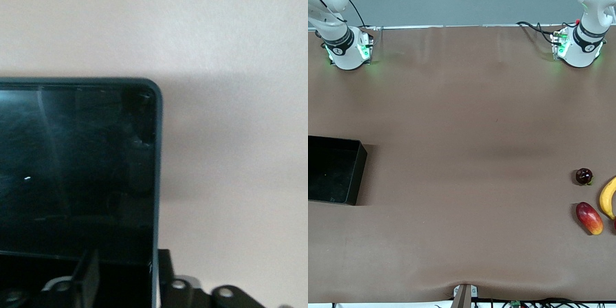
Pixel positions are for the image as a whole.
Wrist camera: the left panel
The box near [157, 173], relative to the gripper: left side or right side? right
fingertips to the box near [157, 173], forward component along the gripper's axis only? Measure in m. 0.053 meters
